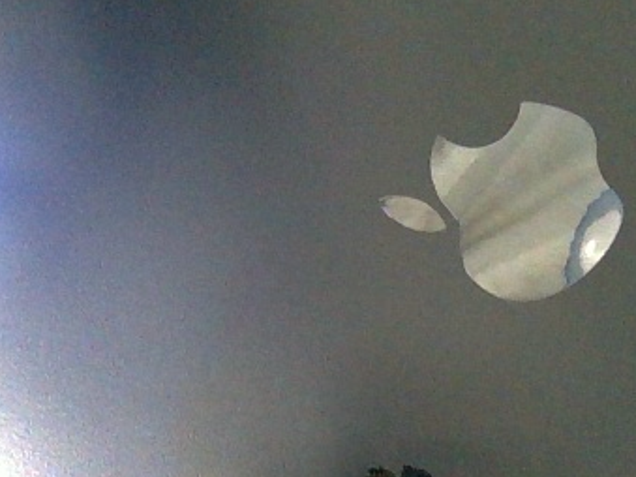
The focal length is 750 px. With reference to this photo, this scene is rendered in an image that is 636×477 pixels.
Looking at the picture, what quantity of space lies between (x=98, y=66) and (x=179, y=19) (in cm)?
1.4

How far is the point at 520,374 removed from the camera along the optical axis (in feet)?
0.35

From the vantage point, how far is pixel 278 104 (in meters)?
0.12

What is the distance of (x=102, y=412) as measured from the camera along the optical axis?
0.10 m

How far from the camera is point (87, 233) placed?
0.355ft

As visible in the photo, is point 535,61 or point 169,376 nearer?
point 169,376

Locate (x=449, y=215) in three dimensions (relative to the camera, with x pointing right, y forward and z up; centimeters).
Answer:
(2.0, 11.4, 0.3)

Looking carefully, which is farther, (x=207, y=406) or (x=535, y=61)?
(x=535, y=61)

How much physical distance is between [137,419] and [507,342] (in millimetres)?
54

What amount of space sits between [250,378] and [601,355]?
0.169 ft

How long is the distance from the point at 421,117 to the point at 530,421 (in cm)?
4.9

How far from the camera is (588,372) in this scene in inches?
4.25

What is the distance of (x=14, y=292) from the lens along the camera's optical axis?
0.10 m

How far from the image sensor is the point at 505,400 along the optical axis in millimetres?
106

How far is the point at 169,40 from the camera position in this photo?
0.387ft

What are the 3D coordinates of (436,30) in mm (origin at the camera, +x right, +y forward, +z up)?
(19, 123, 33)

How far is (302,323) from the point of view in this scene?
107 millimetres

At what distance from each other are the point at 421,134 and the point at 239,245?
0.03 metres

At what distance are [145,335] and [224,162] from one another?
28 millimetres

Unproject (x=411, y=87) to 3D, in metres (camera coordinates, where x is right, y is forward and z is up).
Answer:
(0.015, 0.120, 0.023)

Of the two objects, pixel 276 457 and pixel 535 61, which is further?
pixel 535 61
